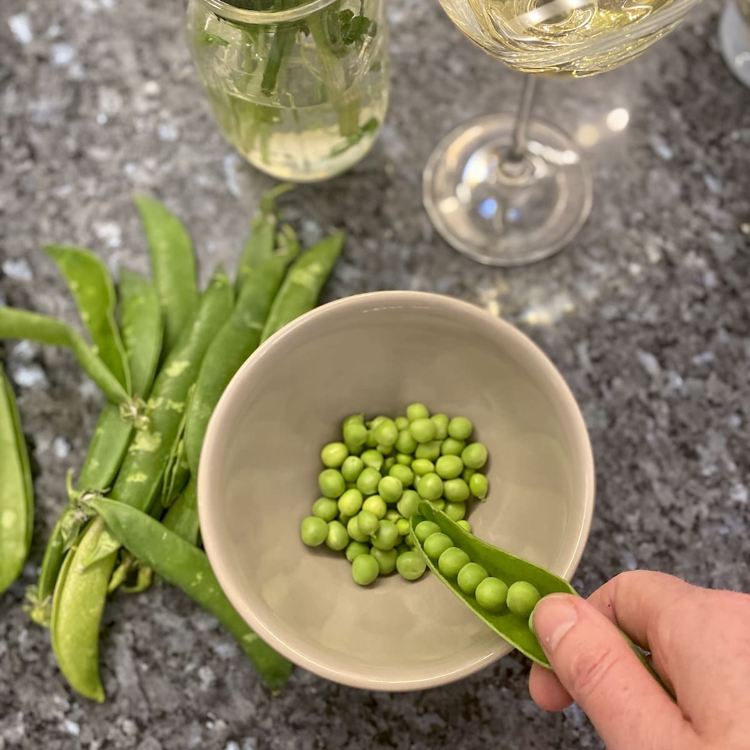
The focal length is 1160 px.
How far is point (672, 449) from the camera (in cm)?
43.6
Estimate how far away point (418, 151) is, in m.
0.474
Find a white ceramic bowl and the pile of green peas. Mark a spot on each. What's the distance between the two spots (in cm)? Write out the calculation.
White ceramic bowl: at (288, 469), depth ≈ 39.0 cm
Pile of green peas: at (392, 487), depth ≈ 38.1 cm
Offset in the image plane ≈ 3.5 cm
Depth offset = 39.0 - 38.1 = 0.9 cm
Total distance = √(offset in the image plane² + depth offset²) = √(3.5² + 0.9²) = 3.6 cm
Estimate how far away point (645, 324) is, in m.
0.449
